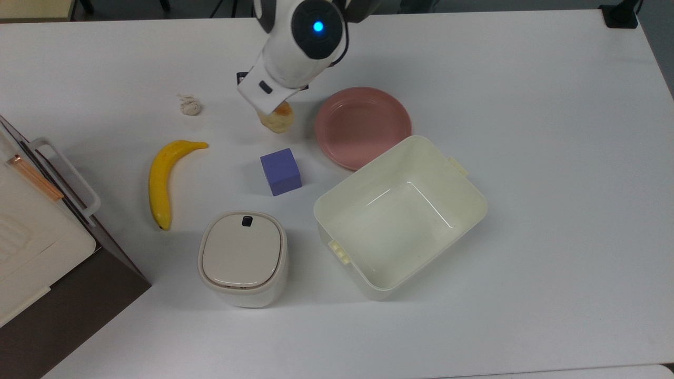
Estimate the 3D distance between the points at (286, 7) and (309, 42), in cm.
5.3
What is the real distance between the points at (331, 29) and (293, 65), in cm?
6.9
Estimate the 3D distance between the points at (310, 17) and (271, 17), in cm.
6.9
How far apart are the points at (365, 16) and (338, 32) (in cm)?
10.3
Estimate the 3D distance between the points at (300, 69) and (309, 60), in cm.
2.7
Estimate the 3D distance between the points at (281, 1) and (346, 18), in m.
0.115
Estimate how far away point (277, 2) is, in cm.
60.6
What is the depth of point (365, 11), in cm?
66.6
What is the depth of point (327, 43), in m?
0.590
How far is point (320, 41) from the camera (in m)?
0.586
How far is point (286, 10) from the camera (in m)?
0.582
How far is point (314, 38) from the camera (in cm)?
58.2
